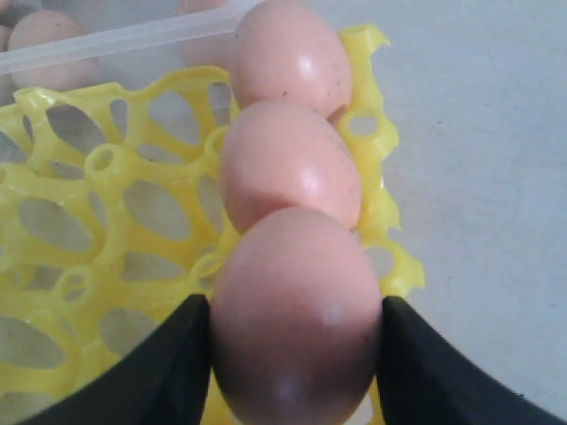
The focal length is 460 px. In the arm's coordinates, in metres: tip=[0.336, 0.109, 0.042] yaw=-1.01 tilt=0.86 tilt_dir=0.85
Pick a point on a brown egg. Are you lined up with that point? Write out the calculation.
Brown egg: at (295, 310)
Spot straight below the gripper: (295, 328)
Error right in the picture: about 0.009 m
Error up in the picture: about -0.003 m
Picture right, in the arm's axes = (cos(yaw), sin(yaw)) = (cos(-1.01), sin(-1.01)) = (0.532, -0.847)
Picture up, in the arm's axes = (-sin(yaw), cos(yaw)) = (0.847, 0.532)
Move = error right * picture right + error up * picture up = 0.009 * (0.532, -0.847) + (-0.003) * (0.847, 0.532) = (0.002, -0.009) m
Goal = tip + move = (0.336, 0.109) + (0.002, -0.009) = (0.338, 0.100) m
Distance to move = sqrt(0.002^2 + (-0.009)^2) = 0.009 m
Lined up (within 0.02 m)? 0.009 < 0.02, so yes
